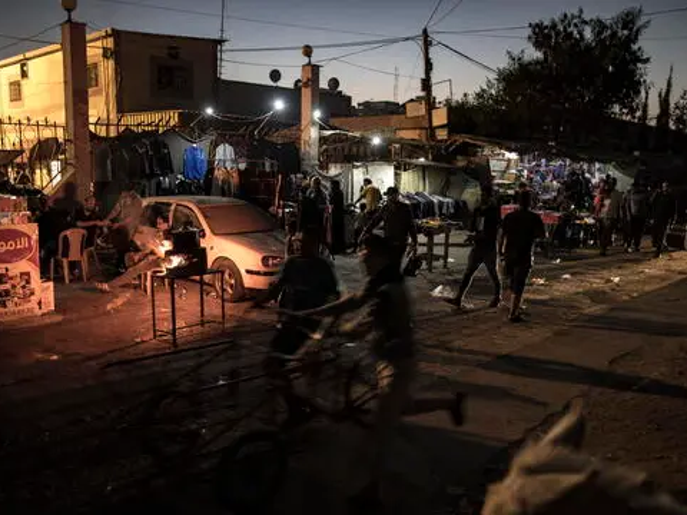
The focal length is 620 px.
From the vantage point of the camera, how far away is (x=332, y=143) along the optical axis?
1965cm

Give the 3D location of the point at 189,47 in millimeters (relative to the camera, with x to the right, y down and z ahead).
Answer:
(-5927, -8076, 23682)

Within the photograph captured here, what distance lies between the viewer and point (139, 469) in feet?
14.7

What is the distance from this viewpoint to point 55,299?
1003 centimetres

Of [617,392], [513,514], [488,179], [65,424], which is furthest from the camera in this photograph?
[488,179]

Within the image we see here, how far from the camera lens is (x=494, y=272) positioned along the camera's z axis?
32.7 ft

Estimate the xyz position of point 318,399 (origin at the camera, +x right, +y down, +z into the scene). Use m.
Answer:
(-0.19, 1.09, 4.72)

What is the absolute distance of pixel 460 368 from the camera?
6973 mm

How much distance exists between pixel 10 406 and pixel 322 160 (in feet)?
48.4

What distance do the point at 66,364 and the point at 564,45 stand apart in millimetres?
33184

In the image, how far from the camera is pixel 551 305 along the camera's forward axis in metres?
10.4

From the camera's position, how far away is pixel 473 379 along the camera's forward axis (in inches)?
259

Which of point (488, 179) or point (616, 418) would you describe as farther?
point (488, 179)

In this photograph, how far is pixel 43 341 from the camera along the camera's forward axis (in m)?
7.84

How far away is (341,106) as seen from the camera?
3453cm

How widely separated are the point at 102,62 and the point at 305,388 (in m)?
20.9

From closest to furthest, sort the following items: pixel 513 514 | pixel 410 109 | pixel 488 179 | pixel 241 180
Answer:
pixel 513 514, pixel 241 180, pixel 488 179, pixel 410 109

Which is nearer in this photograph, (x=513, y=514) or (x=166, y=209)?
(x=513, y=514)

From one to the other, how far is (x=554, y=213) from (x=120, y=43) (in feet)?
51.7

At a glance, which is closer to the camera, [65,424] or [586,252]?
[65,424]

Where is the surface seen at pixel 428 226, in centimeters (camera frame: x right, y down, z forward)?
(183, -66, 1330)

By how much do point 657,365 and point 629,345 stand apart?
0.80 m

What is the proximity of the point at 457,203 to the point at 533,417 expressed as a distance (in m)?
15.3
